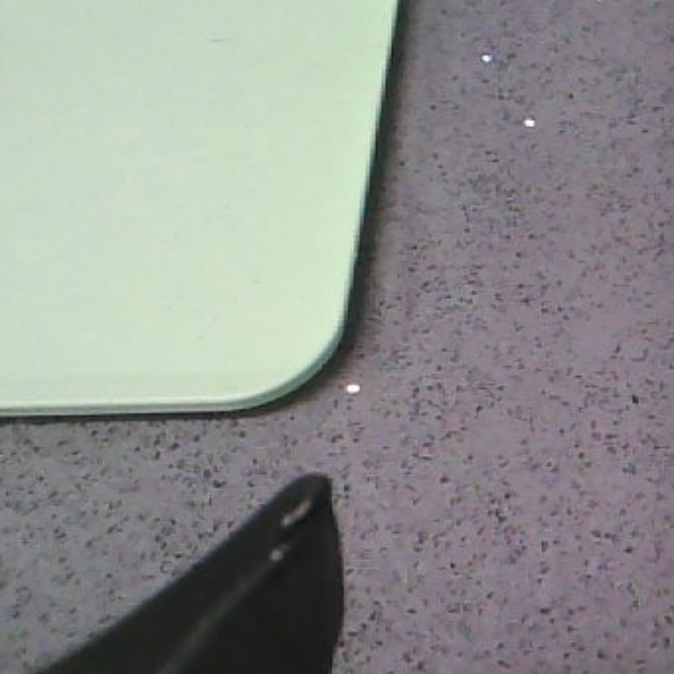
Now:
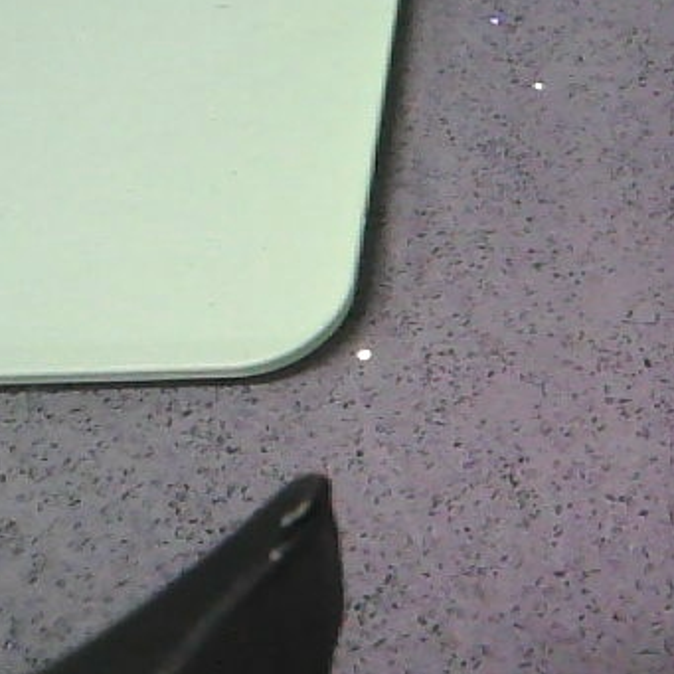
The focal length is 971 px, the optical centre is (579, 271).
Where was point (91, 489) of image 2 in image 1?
[77, 522]
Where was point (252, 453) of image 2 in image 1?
[239, 487]
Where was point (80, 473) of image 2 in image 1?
[65, 506]
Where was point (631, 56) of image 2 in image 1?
[621, 94]
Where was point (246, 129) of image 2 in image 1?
[238, 162]
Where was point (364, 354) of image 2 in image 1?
[353, 388]
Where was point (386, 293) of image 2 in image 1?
[375, 327]
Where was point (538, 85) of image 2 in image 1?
[529, 122]
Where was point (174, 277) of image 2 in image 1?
[165, 310]
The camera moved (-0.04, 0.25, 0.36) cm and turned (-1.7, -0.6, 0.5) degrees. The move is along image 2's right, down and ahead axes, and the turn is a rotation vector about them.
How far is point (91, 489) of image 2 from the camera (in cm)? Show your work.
Same point in image 1: (77, 522)
Lens distortion: small
Without the rotation = (77, 522) rotated by (1.7, 0.6, -0.5) degrees = (95, 495)
Parallax in y = 495 - 489 = 6 px, too small to triangulate
Depth by eye ≈ 29.8 cm
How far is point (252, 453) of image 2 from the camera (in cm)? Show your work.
Same point in image 1: (239, 487)
Lens distortion: small
Without the rotation = (239, 487) rotated by (1.7, 0.6, -0.5) degrees = (254, 459)
Parallax in y = 459 - 453 = 6 px, too small to triangulate
Depth by eye ≈ 30.4 cm
